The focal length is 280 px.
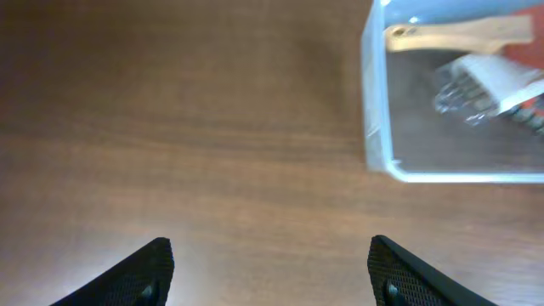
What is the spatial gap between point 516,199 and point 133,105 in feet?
1.475

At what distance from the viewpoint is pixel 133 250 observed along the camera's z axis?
1.049ft

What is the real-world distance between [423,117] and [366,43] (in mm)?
105

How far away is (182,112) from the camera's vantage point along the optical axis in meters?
0.332

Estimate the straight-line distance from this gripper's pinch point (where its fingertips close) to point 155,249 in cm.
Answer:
3.7

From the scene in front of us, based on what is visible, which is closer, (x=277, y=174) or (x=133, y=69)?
(x=277, y=174)

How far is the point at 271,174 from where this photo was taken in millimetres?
316

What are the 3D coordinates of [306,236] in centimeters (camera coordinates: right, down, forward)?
(3.7, 9.2, 30.6)

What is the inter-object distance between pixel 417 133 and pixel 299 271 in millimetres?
203

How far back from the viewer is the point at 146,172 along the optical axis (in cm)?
32.8

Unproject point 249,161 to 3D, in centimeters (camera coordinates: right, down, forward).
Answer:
(-2.7, 0.9, 32.0)

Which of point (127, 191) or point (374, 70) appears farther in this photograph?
point (127, 191)

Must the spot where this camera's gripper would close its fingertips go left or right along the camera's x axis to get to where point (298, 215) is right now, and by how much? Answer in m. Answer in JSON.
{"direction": "right", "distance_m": 0.030}

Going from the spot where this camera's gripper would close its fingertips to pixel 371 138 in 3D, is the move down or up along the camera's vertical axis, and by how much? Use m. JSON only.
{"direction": "up", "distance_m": 0.050}

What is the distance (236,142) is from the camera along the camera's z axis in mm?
323

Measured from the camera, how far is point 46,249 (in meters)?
0.328

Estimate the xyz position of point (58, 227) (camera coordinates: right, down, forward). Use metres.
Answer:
(-0.259, 0.089, 0.330)

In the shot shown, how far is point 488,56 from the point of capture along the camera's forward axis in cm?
27.0

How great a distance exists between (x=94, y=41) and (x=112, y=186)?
19.0cm

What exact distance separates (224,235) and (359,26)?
291 millimetres

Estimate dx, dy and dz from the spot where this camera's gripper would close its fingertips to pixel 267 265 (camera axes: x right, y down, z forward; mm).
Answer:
(-5, 91, 211)

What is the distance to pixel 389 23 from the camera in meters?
0.305

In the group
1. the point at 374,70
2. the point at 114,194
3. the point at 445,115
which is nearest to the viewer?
the point at 374,70

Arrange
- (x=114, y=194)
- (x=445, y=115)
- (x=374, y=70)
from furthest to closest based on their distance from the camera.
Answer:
(x=114, y=194) → (x=445, y=115) → (x=374, y=70)

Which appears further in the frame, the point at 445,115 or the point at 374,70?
the point at 445,115

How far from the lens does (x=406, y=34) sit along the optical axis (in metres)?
0.293

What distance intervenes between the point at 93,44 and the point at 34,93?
0.098m
